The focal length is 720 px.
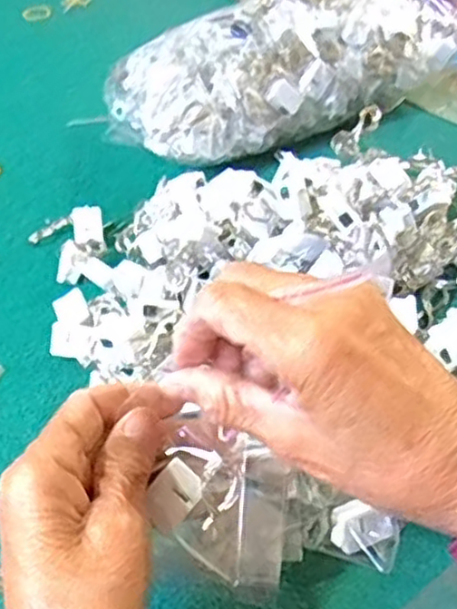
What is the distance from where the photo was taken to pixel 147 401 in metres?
0.299

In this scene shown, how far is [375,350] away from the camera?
0.820ft

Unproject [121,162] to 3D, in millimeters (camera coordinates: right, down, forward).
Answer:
(-89, -118, 606)

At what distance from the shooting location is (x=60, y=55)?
30.08 inches

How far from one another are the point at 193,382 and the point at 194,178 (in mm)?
269

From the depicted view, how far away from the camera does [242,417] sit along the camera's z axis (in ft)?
0.894

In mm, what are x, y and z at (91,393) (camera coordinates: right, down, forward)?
(-55, 36, 287)

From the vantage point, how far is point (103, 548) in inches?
9.49

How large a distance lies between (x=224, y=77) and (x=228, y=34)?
41 millimetres

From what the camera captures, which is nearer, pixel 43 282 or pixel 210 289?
pixel 210 289

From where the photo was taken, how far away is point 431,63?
1.952ft

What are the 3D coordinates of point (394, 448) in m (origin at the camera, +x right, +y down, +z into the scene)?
(0.058, 0.050, 0.248)

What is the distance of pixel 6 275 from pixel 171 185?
132 mm

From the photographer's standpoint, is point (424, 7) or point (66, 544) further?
point (424, 7)

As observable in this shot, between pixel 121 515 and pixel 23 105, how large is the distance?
1.760 feet

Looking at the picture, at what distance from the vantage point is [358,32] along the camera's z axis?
0.571 m

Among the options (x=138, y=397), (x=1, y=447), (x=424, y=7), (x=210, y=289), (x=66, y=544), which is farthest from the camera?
(x=424, y=7)

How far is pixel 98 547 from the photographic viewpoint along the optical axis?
241 mm

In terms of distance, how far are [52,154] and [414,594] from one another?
1.518 feet

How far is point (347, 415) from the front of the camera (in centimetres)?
24.5

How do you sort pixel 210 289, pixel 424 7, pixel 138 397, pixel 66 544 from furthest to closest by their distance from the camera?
pixel 424 7, pixel 138 397, pixel 210 289, pixel 66 544

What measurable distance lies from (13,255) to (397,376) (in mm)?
350
